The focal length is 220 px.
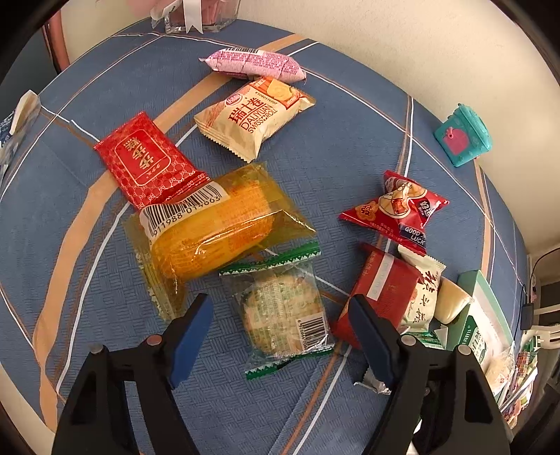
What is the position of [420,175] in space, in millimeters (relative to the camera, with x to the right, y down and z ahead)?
(165, -76, 205)

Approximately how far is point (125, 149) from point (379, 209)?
0.21 m

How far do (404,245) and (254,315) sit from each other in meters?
0.11

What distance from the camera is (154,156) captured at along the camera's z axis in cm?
13.5

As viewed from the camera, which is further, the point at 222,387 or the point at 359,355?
the point at 359,355

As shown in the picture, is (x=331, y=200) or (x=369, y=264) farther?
(x=331, y=200)

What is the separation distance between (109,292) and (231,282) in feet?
0.30

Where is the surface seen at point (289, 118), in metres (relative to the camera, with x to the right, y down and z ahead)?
(0.009, -0.103, 0.162)

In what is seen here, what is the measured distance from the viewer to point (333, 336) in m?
0.13

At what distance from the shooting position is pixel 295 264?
13.2 cm

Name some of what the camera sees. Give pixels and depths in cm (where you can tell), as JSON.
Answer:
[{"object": "transparent yellow cellophane pack", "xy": [214, 228]}, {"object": "cream plastic swiss-roll pouch", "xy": [252, 117], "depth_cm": 13.4}]

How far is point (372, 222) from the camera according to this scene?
0.491ft

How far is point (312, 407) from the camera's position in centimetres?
12.4

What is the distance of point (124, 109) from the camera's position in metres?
0.15

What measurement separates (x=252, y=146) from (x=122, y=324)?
0.506ft

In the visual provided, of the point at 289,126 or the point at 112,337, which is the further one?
the point at 289,126

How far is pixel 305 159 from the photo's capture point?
0.17m

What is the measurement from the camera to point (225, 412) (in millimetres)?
111
